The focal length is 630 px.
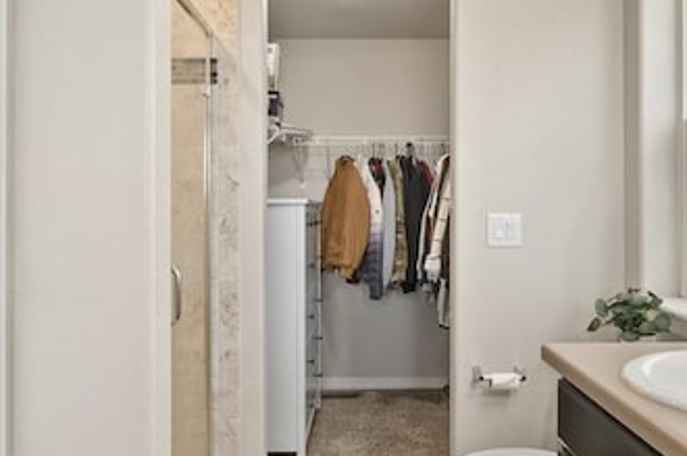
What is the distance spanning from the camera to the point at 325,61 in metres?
4.17

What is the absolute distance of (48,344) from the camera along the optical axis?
4.12 feet

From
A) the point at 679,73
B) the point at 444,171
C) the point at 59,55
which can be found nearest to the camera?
the point at 59,55

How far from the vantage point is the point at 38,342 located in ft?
4.12

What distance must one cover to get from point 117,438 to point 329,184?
2.80 meters

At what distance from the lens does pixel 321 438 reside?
11.3 ft

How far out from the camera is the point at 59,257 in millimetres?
1243

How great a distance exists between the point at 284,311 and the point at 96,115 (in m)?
1.83

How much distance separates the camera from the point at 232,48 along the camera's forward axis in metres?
2.35

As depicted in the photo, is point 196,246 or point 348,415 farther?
point 348,415

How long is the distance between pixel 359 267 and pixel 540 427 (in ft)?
5.83

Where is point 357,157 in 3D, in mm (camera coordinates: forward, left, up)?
(4133, -96, 471)

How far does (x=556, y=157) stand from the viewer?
7.63 feet

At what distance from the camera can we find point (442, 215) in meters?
3.61

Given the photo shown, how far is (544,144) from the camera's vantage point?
2.32 metres

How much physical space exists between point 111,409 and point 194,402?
0.94m

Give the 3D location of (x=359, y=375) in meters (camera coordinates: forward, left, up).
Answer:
(4.28, -0.11, -0.99)

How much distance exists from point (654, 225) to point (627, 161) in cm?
26

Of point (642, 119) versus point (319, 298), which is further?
point (319, 298)

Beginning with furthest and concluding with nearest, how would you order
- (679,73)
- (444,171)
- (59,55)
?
(444,171)
(679,73)
(59,55)

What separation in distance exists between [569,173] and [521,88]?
0.37m

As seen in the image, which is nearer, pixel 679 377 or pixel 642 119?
pixel 679 377

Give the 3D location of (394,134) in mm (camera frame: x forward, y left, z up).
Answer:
(4166, -346, 628)
